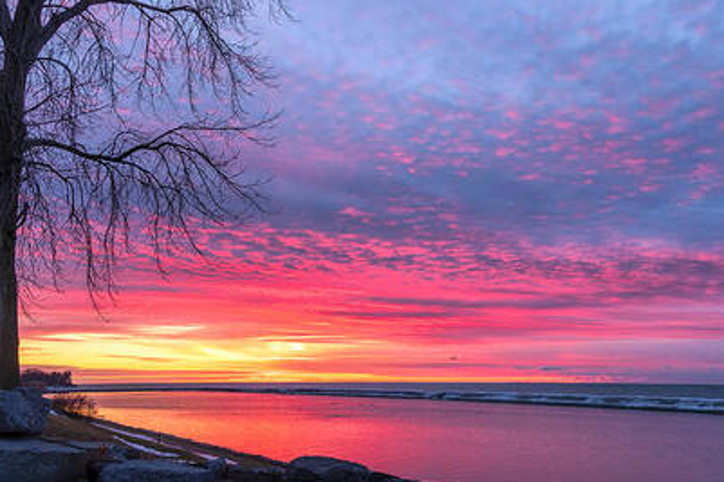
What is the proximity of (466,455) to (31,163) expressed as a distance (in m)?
16.2

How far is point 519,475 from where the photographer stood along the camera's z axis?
59.0ft

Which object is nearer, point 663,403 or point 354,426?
point 354,426

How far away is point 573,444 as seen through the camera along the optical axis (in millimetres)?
25696

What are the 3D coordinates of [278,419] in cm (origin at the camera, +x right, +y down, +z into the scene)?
(-452, 967, 3678)

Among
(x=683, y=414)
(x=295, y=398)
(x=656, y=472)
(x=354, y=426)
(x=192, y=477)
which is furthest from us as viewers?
(x=295, y=398)

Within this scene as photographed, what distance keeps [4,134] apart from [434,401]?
69.5 meters

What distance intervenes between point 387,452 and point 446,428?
11428 millimetres

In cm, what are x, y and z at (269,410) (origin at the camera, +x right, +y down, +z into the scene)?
(-632, 1159, 4635)

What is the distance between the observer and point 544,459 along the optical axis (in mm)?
21329

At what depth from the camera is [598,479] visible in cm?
1769

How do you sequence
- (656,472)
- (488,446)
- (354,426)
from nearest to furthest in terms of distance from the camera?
(656,472) → (488,446) → (354,426)

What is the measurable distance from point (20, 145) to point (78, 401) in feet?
55.0

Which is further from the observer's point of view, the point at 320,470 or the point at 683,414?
the point at 683,414

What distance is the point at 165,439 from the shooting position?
20.2 metres

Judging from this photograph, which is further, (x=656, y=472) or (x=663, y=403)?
(x=663, y=403)

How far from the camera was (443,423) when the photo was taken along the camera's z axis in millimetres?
37457

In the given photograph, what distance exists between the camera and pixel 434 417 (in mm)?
42546

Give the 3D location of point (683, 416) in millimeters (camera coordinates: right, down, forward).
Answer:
(22947, 12518, 49667)

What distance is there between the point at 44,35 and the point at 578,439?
2458 centimetres

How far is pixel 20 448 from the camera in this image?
33.1ft

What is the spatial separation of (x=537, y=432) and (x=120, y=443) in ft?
73.3

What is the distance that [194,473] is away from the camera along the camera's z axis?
11.1 metres
